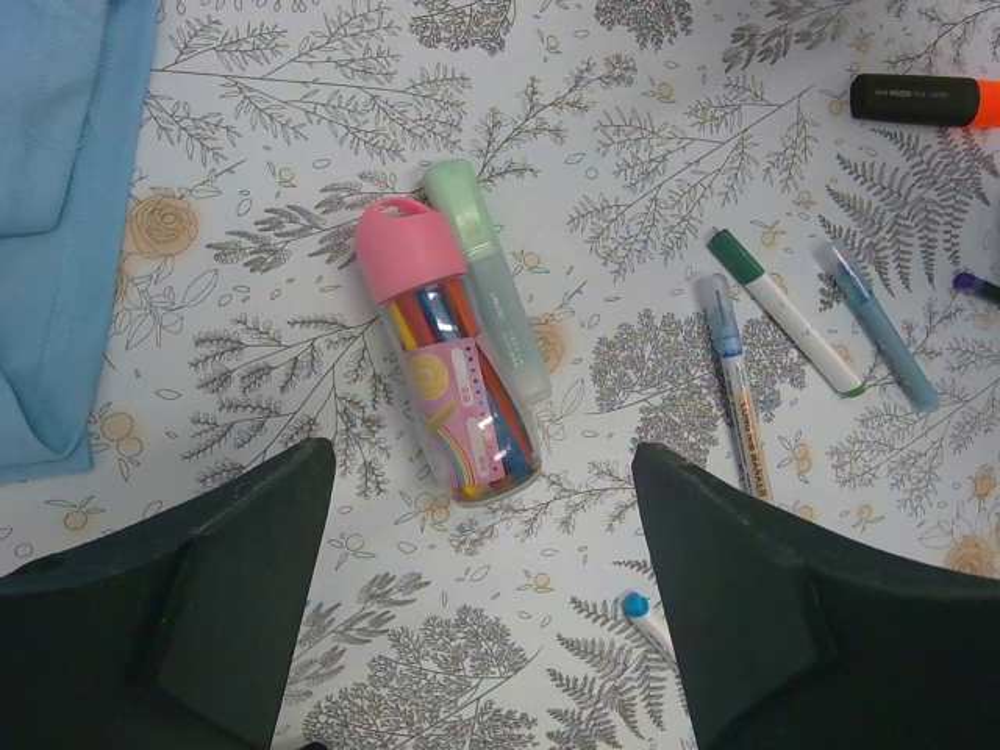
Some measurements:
If this photo were placed immediately to the left of another photo, would the blue cloth @ [74, 55] be closer to the join than to this photo's outer edge?
No
To blur out the part of the blue cloth @ [74, 55] for privacy, which half of the image should I blur, right or left?
Left
